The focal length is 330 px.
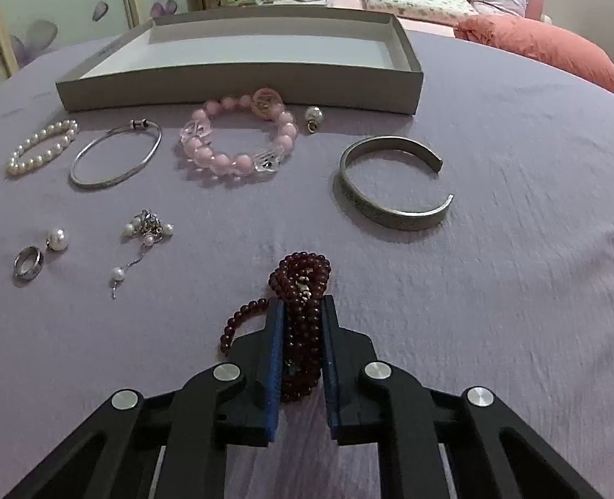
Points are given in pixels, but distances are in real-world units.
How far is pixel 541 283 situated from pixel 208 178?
18.7cm

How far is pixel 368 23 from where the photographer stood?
0.328 m

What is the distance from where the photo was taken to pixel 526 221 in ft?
0.527

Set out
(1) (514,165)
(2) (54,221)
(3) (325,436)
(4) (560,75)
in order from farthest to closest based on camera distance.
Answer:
(4) (560,75) > (1) (514,165) > (2) (54,221) > (3) (325,436)

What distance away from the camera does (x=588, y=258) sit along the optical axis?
0.143m

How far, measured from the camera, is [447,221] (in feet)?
0.527

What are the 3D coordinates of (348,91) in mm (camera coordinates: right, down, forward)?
(29, -108, 212)

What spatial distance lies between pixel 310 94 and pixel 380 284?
0.148 m

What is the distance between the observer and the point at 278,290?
0.131 metres

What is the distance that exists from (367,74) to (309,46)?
0.504 feet

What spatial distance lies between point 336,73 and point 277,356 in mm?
187

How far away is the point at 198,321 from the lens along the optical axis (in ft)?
0.422

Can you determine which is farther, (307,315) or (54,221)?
(54,221)

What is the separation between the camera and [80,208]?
0.167 metres

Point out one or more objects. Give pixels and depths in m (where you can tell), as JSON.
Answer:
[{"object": "silver bangle", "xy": [116, 162]}, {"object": "ring", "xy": [28, 262]}, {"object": "grey tray", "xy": [248, 86], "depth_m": 0.216}, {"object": "pink bead bracelet", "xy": [241, 139]}, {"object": "silver cuff", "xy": [391, 183], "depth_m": 0.177}, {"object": "dark red bead necklace", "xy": [300, 287]}]

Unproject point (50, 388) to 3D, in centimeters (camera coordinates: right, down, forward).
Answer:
(-11.0, 6.3, 10.3)

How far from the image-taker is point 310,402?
0.110 m

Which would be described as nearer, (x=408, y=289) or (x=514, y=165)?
(x=408, y=289)
